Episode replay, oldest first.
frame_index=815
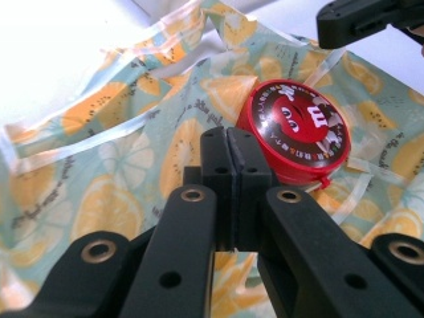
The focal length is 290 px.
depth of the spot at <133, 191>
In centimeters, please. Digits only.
15.4
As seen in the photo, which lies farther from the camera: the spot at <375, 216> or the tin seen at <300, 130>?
spot at <375, 216>
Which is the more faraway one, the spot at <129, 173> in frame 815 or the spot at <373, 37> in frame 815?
spot at <373, 37> in frame 815
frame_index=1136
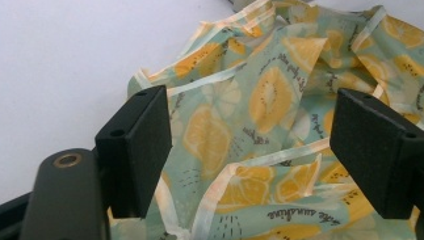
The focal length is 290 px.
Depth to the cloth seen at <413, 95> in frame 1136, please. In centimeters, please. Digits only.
22.9
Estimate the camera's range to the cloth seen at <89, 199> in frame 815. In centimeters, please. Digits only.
13.8
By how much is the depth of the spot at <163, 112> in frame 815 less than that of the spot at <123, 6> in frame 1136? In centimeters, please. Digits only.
16.0
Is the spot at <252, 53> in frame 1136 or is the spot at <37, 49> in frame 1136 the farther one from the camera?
spot at <37, 49> in frame 1136
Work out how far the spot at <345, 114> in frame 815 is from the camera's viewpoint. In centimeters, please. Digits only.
21.5
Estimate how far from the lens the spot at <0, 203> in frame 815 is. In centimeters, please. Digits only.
13.9
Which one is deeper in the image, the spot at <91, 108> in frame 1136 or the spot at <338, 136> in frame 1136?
spot at <91, 108> in frame 1136
